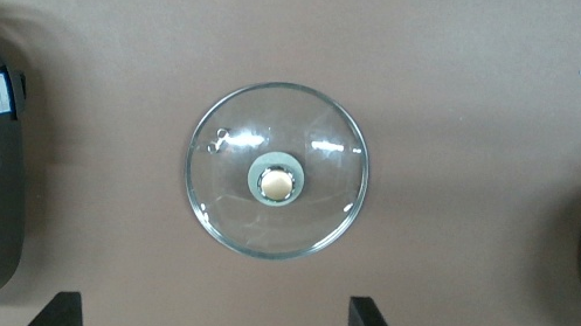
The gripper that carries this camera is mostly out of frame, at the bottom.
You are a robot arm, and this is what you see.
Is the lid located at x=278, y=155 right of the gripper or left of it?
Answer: Confirmed: right.
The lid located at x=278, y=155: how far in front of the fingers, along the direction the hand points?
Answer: Around 16.1in to go.
